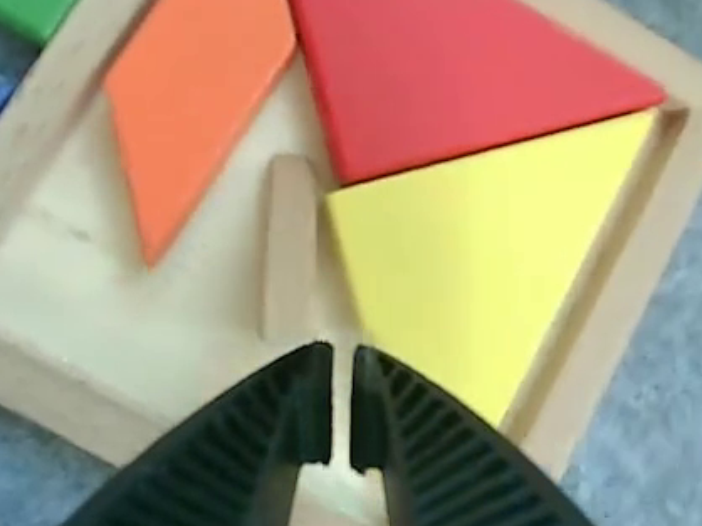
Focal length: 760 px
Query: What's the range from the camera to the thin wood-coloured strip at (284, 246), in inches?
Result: 5.7 in, roughly.
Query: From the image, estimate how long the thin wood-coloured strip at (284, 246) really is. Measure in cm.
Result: Estimated 3.6 cm.
